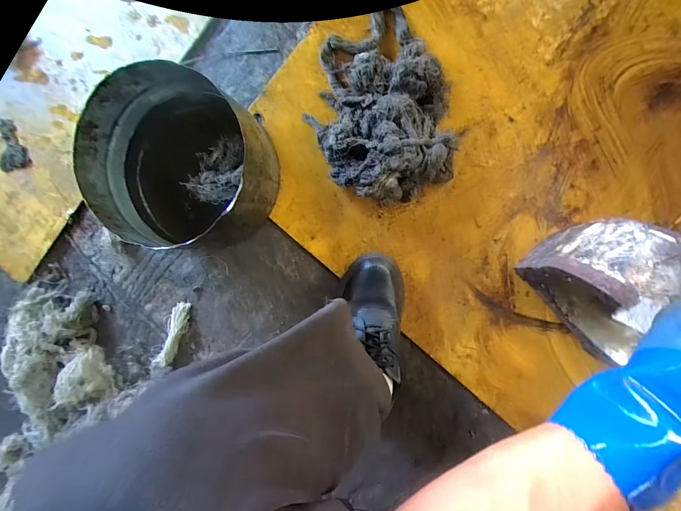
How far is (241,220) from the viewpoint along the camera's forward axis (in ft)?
1.646

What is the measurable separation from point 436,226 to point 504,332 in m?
0.211

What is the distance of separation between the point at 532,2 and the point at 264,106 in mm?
452

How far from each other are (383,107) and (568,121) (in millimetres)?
298

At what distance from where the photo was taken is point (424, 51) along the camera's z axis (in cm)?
51.0

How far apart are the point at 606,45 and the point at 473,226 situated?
33.9 cm

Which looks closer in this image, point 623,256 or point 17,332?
point 623,256

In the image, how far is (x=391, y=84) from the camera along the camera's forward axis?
512 millimetres

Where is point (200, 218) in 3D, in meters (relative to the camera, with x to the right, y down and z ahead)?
(-0.227, -0.060, 0.542)

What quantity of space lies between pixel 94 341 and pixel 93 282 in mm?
102

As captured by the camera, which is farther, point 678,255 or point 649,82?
point 649,82

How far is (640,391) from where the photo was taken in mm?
237

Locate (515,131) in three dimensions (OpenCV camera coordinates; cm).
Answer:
(28.3, -20.1, 54.2)

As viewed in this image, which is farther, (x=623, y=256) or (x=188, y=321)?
(x=188, y=321)

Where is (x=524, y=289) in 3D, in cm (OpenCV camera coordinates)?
(30.6, 5.7, 55.5)

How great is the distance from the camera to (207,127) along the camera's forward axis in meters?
0.513

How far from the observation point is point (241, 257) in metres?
0.583

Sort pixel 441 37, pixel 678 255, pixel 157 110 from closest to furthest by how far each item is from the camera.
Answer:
pixel 678 255
pixel 157 110
pixel 441 37

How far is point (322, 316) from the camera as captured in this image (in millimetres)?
368

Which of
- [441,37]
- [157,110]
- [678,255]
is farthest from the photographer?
[441,37]

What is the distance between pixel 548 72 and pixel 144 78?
23.88 inches

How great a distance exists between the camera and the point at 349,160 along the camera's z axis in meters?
0.528

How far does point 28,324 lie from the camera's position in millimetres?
530
